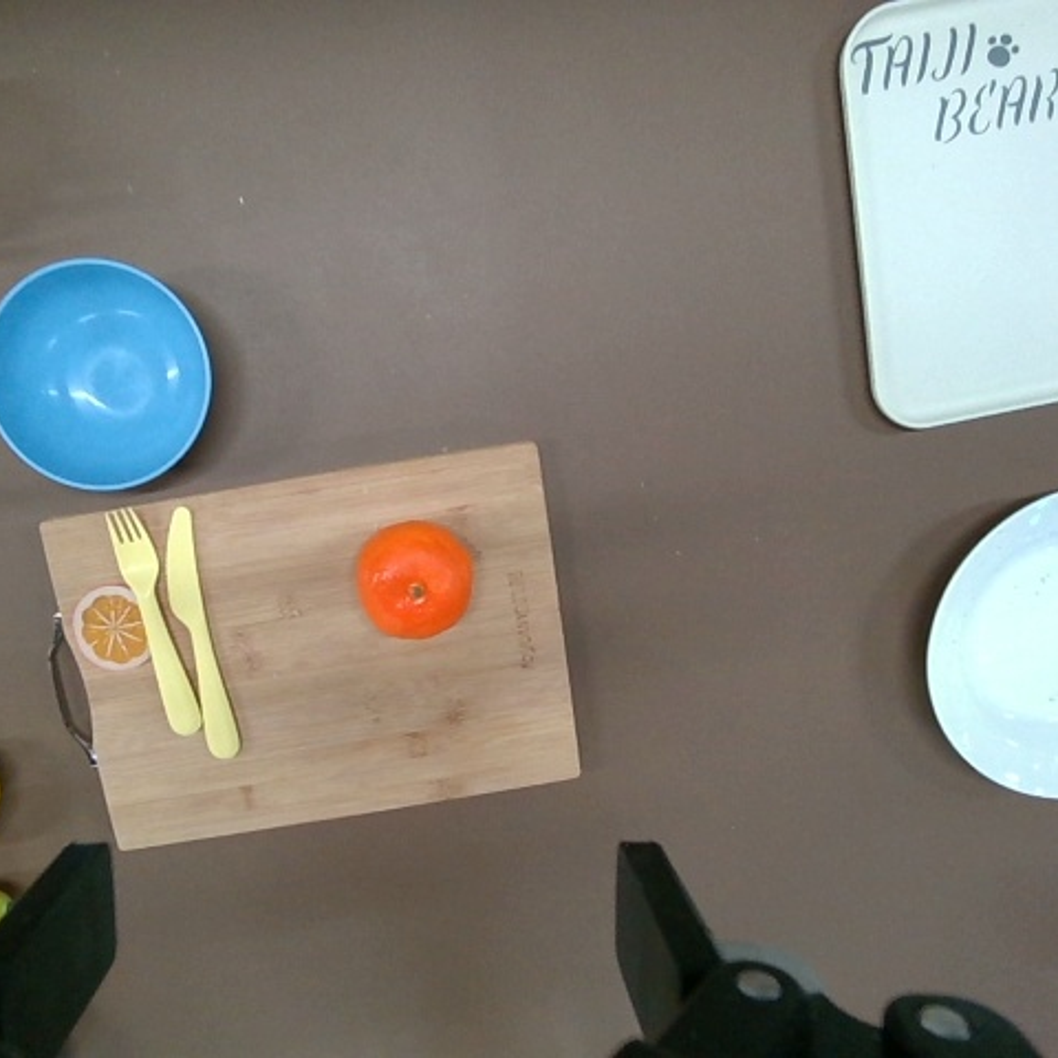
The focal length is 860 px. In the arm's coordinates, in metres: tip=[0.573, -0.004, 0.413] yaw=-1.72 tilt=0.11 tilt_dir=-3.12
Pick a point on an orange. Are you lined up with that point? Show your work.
Orange: at (411, 567)
Spot straight below the gripper: (393, 510)
Offset right in the image ≈ 0.011 m
Offset up in the image ≈ -0.024 m
Image right, in the arm's axes = (cos(yaw), sin(yaw)) = (cos(-1.72), sin(-1.72)) = (-0.149, -0.989)
Image up, in the arm's axes = (-sin(yaw), cos(yaw)) = (0.989, -0.149)
Move = offset right · image right + offset up · image up = 0.011 · (-0.149, -0.989) + (-0.024) · (0.989, -0.149) = (-0.025, -0.007) m
New position = tip + move = (0.573, -0.004) + (-0.025, -0.007) = (0.548, -0.011) m
Distance to move = √((-0.025)² + (-0.007)²) = 0.026 m
Lined up (within 0.02 m)? 0.026 ≥ 0.02, so no
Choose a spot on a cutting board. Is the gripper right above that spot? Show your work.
Cutting board: at (358, 717)
Spot straight below the gripper: (393, 510)
Offset right in the image ≈ -0.026 m
Offset up in the image ≈ -0.141 m
Image right, in the arm's axes = (cos(yaw), sin(yaw)) = (cos(-1.72), sin(-1.72)) = (-0.149, -0.989)
Image up, in the arm's axes = (-sin(yaw), cos(yaw)) = (0.989, -0.149)
Move = offset right · image right + offset up · image up = -0.026 · (-0.149, -0.989) + (-0.141) · (0.989, -0.149) = (-0.136, 0.047) m
New position = tip + move = (0.573, -0.004) + (-0.136, 0.047) = (0.437, 0.043) m
Distance to move = √((-0.136)² + 0.047²) = 0.144 m
Lined up (within 0.02 m)? 0.144 ≥ 0.02, so no
